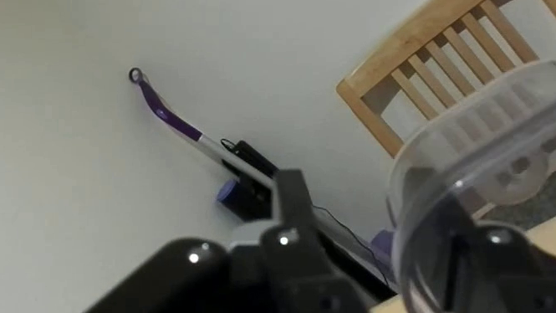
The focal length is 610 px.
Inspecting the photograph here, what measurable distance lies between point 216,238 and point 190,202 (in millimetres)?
102

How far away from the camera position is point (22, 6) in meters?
1.336

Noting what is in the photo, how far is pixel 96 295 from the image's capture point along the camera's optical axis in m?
1.072

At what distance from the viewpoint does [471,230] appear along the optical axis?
132 mm

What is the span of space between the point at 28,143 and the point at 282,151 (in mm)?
621

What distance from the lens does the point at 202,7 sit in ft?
4.482

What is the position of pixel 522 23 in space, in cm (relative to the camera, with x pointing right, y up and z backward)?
(49.6, 27.2, -127.4)

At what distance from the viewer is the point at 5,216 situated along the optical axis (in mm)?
1018

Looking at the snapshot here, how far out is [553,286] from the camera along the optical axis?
0.104m

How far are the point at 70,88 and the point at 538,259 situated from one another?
129.5cm

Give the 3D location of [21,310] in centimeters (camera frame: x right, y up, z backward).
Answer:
(-40.4, -24.1, -94.8)

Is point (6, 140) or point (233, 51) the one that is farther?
point (233, 51)

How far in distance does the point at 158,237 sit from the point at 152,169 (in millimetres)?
171

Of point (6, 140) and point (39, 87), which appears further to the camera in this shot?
point (39, 87)

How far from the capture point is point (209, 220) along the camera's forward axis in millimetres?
1406

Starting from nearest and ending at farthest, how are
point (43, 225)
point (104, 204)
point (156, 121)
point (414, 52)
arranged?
point (43, 225)
point (104, 204)
point (414, 52)
point (156, 121)

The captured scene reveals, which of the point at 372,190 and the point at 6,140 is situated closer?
the point at 6,140

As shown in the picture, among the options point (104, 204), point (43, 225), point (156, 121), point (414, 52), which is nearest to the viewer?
point (43, 225)

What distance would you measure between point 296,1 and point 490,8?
39.6cm

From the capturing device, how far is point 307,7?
1.331 meters

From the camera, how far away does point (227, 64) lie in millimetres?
1430

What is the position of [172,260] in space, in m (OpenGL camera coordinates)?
(-0.020, -0.020, -0.116)

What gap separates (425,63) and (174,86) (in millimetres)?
589
